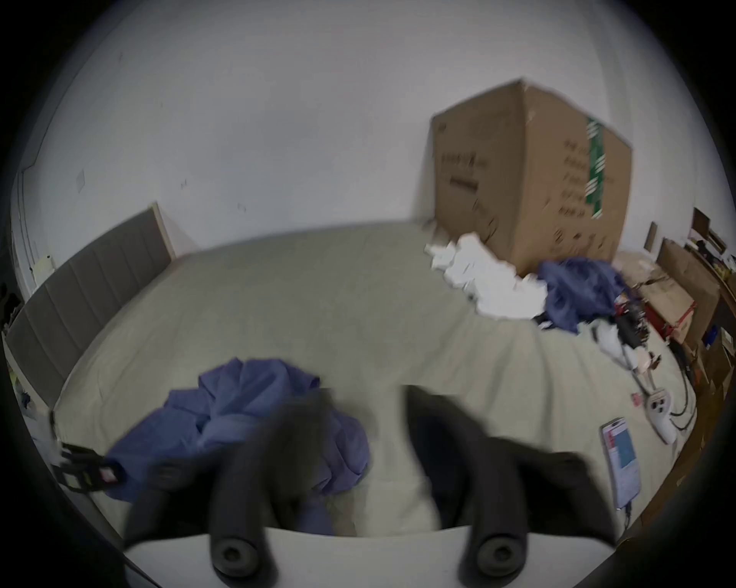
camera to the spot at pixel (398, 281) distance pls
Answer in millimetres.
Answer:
522 mm
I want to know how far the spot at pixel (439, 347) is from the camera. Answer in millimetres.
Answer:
348 mm
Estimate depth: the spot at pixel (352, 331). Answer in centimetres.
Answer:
40 cm
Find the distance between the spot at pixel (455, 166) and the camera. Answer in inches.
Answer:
27 in
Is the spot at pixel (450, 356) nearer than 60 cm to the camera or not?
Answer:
Yep
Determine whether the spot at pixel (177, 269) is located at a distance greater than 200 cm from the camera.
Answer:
Nope
